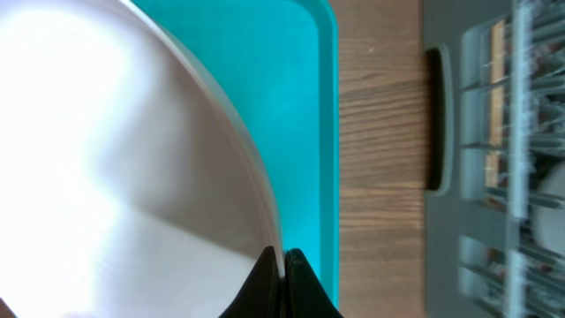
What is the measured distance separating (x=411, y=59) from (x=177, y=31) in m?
0.245

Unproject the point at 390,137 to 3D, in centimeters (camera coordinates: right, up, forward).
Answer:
(11.6, 2.5, 31.4)

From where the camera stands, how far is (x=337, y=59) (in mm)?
285

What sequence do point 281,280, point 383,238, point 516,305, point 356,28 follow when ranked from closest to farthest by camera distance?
point 281,280 < point 516,305 < point 356,28 < point 383,238

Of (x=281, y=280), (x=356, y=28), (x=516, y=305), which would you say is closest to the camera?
(x=281, y=280)

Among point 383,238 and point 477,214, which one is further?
point 383,238

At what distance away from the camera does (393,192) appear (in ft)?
1.048

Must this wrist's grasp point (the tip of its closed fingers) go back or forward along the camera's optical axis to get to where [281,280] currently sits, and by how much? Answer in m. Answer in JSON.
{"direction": "back", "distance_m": 0.018}

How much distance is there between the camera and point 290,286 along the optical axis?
68 mm

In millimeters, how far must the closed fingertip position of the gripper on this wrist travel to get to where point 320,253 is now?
226

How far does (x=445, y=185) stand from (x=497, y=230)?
6.5 centimetres

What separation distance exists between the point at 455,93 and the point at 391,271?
0.203 meters

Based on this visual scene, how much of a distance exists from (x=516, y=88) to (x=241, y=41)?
23.8cm

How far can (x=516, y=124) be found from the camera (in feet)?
0.728

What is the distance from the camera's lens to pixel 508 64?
0.224 metres

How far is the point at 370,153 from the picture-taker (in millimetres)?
312

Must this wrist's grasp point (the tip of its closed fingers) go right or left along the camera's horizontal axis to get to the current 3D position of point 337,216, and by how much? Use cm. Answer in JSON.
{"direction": "right", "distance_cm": 5.6}

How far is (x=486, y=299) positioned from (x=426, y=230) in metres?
0.085

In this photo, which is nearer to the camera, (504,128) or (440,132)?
(504,128)

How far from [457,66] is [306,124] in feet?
0.500

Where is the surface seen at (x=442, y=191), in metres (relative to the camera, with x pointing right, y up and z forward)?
(0.165, -0.032, 0.298)

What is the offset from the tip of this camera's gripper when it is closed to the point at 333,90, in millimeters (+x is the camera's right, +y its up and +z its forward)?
(49, 103, 191)

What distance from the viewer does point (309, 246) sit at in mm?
306

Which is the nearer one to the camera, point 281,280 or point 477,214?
point 281,280

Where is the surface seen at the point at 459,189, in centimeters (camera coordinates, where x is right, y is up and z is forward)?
(17.1, -2.8, 27.8)

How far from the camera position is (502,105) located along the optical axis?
233 millimetres

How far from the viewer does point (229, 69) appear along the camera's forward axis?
28.1 cm
